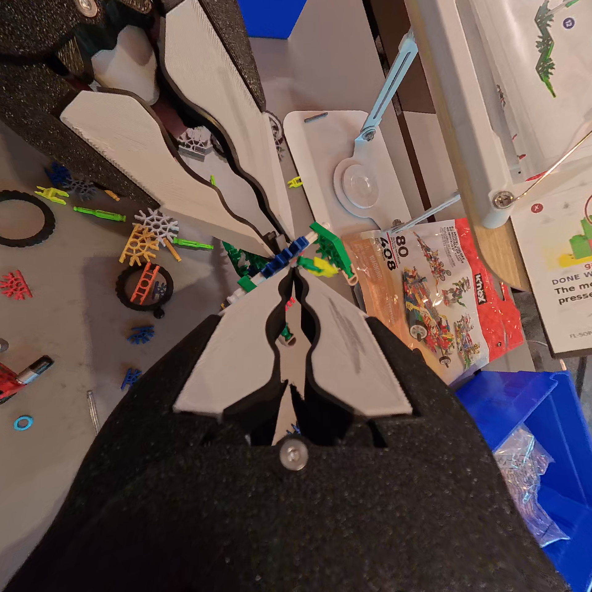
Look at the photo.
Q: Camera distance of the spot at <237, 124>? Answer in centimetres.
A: 10.9
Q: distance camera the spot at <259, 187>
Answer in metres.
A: 0.123
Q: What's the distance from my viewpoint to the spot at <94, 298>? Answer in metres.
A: 0.212
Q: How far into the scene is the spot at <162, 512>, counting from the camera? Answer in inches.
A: 1.7
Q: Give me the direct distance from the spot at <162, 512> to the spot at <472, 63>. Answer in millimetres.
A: 266
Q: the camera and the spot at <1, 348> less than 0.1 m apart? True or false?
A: False
